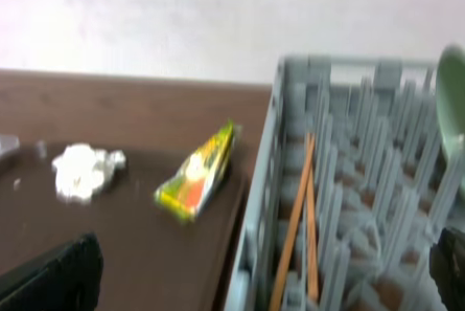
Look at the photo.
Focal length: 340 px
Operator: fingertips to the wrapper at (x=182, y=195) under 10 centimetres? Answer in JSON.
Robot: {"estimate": false}
